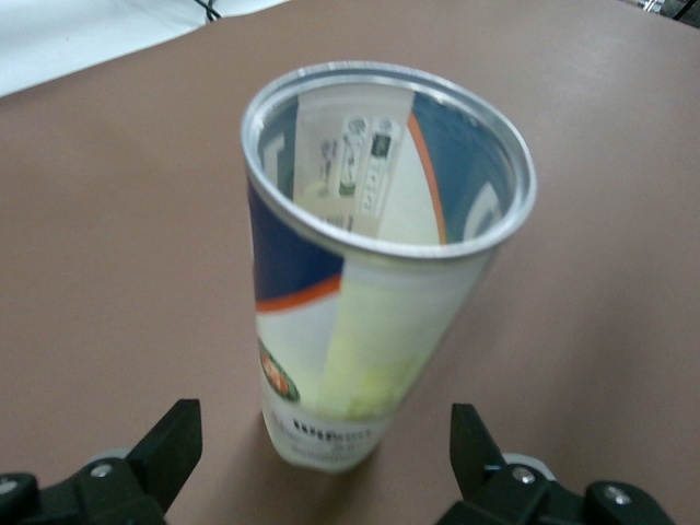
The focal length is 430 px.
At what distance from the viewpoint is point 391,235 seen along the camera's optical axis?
18.2 cm

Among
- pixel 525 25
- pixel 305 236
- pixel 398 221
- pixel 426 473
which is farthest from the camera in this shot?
pixel 525 25

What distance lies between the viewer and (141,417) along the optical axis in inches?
10.03

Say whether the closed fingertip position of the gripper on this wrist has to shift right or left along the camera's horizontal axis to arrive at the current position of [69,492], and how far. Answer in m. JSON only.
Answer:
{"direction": "left", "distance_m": 0.058}

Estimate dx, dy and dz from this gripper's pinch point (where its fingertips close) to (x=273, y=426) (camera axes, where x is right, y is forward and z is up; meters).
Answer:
(-0.031, 0.056, -0.021)

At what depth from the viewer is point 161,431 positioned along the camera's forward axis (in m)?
0.125

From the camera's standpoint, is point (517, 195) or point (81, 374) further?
point (81, 374)

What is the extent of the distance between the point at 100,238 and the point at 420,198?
0.278 metres

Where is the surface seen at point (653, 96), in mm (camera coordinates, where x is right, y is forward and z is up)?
(443, 620, 252)

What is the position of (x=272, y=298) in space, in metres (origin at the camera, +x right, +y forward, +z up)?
(-0.025, 0.131, -0.010)

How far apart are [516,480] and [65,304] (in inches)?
12.09

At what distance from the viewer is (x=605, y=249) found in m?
0.403

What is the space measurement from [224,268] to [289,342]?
0.205 meters

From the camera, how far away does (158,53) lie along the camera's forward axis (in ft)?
1.657

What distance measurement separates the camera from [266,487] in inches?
9.50

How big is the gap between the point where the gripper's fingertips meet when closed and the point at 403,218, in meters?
0.089

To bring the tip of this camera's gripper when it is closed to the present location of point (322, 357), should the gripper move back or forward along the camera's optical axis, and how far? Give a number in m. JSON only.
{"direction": "back", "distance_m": 0.027}

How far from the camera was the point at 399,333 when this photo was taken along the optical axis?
124 millimetres

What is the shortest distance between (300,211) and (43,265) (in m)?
0.300

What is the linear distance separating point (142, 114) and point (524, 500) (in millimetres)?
471

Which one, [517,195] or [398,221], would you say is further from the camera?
[398,221]

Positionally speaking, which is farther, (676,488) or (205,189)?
(205,189)

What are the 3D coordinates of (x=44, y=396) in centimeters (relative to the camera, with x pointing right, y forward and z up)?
(-18.7, 25.4, -7.8)

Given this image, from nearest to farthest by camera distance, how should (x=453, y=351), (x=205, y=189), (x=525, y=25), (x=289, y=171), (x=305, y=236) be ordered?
(x=305, y=236) → (x=289, y=171) → (x=453, y=351) → (x=205, y=189) → (x=525, y=25)

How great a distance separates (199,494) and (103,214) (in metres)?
0.235

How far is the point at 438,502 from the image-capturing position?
0.815 feet

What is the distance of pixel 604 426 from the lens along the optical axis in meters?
0.292
